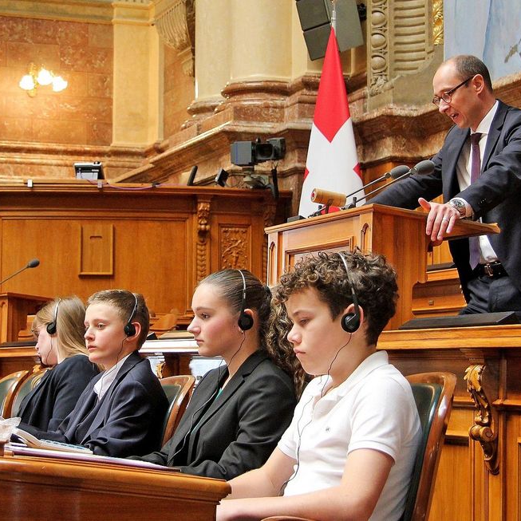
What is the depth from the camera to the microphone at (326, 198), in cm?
384.0
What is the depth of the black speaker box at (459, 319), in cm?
289.5
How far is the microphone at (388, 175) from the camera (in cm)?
373.6
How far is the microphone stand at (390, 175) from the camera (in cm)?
386.0
